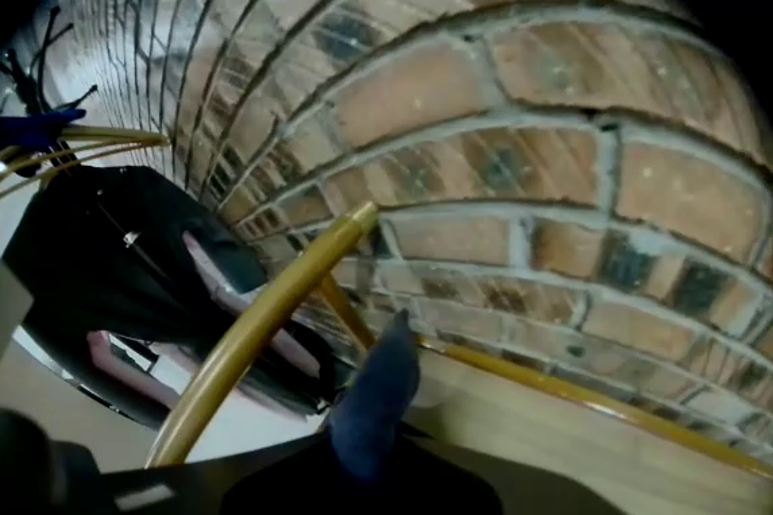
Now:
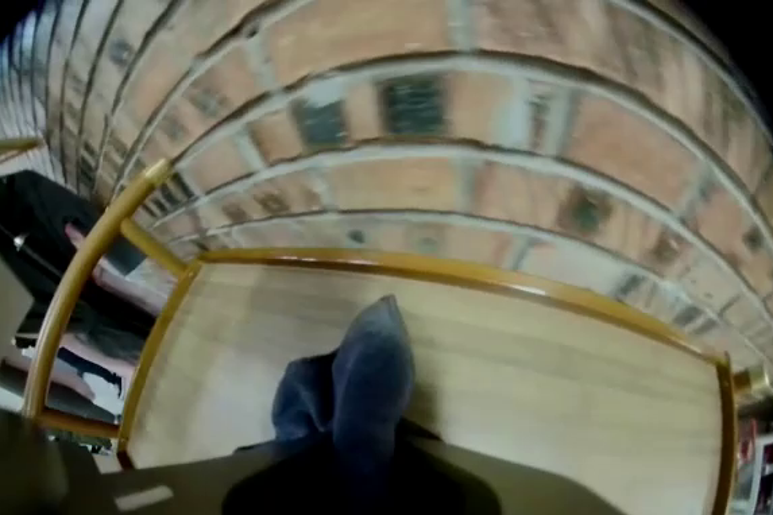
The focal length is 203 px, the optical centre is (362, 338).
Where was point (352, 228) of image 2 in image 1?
[577, 345]
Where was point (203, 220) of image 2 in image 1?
[377, 277]
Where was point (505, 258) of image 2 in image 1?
[682, 394]
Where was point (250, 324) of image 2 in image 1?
[508, 457]
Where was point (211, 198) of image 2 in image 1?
[411, 264]
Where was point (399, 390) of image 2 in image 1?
on the gripper
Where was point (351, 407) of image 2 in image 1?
on the gripper
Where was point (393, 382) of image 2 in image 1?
on the gripper
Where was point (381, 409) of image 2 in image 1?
on the gripper
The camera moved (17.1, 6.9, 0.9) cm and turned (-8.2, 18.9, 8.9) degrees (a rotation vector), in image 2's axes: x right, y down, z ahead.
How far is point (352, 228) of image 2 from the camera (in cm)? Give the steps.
In image 1: (577, 345)
Lens distortion: too large to triangulate
Depth by eye ~ 20.3 cm
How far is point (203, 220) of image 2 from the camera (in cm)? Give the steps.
In image 1: (377, 277)
Lens distortion: too large to triangulate
Depth by eye ~ 25.1 cm
